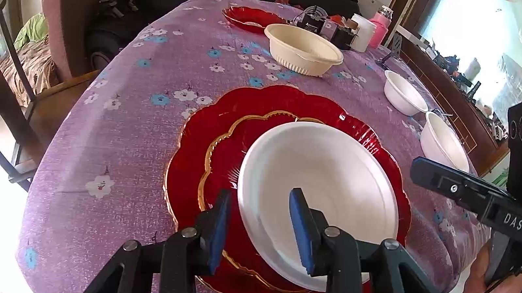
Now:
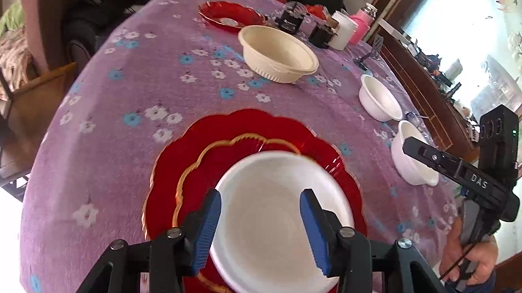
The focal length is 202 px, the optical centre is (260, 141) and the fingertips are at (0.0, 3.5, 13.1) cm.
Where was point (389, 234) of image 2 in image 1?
[427, 222]
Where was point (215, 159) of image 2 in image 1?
[247, 131]
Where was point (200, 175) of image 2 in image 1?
[231, 146]
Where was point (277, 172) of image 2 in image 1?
[313, 144]
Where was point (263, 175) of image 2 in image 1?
[299, 145]
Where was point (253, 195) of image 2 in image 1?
[289, 166]
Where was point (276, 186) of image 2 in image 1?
[313, 160]
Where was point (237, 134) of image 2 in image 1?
[270, 111]
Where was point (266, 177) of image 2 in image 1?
[302, 148]
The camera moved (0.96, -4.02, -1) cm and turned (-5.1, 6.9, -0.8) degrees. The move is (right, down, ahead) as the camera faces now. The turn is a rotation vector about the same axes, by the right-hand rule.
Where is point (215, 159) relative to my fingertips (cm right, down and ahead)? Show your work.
In image 1: (247, 131)
Lens distortion: small
With the camera's turn undone = (247, 131) rotated by (5.1, -6.9, 0.8) degrees = (222, 112)
Parallax in y = 112 − 159 = -47 px
Pixels from centre = 112 − 141 = -29 px
Depth = (focal length × move down − pixels from centre × move ahead) / parallax = (202 × (-4.02) − (-29) × (-1)) / (-47) = (-812.04 − 29) / (-47) = -841.04 / (-47) = 17.9 cm
Right of the camera = (x − centre x) × depth / focal length = (215 − 260) × 17.9 / 202 = -4.0 cm
Down from the camera = (y − centre y) × depth / focal length = (159 − 141) × 17.9 / 202 = 1.6 cm
From the fingertips = (right, down, depth) − fingertips = (-4.0, 1.6, 17.9) − (0.0, 3.5, 13.1) = (-4.0, -1.9, 4.8) cm
Between the fingers? no
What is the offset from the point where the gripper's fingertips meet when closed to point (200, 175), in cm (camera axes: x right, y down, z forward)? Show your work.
In image 1: (231, 146)
Lens distortion: small
With the camera's turn undone = (231, 146) rotated by (5.1, -6.9, 0.8) degrees = (206, 127)
Parallax in y = 127 − 175 = -48 px
Pixels from centre = 127 − 141 = -14 px
Depth = (focal length × move down − pixels from centre × move ahead) / parallax = (202 × (-4.02) − (-14) × (-1)) / (-48) = (-812.04 − 14) / (-48) = -826.04 / (-48) = 17.2 cm
Right of the camera ≈ -5.4 cm
Down from the camera ≈ 3.1 cm
From the fingertips = (right, down, depth) − fingertips = (-5.4, 3.1, 17.2) − (0.0, 3.5, 13.1) = (-5.4, -0.4, 4.1) cm
Between the fingers? no
